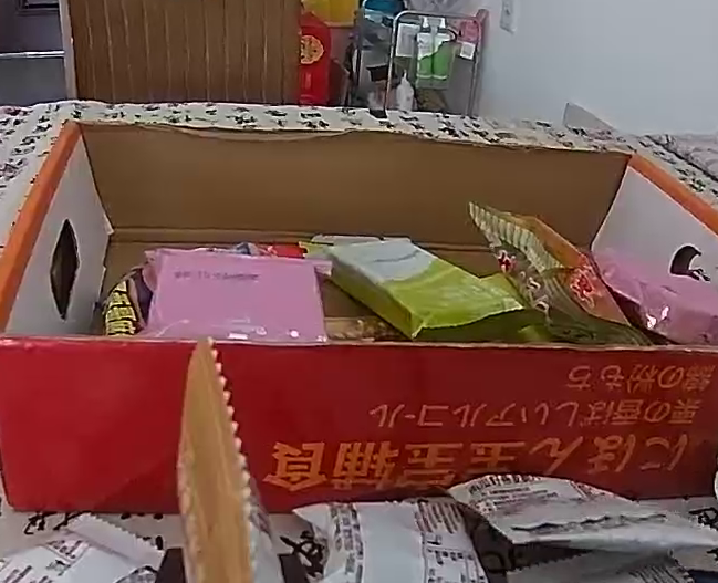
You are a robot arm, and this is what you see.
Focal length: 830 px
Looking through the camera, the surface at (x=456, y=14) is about 91 inches away.
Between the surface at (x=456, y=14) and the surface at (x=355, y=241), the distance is 80 inches.
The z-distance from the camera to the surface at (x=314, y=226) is 18 inches.
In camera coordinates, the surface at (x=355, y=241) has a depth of 18 inches.
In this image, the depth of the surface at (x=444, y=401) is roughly 10 inches.
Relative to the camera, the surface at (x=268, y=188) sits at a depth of 17 inches.
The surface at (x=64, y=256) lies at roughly 13 inches from the camera.
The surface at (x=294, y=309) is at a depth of 11 inches.
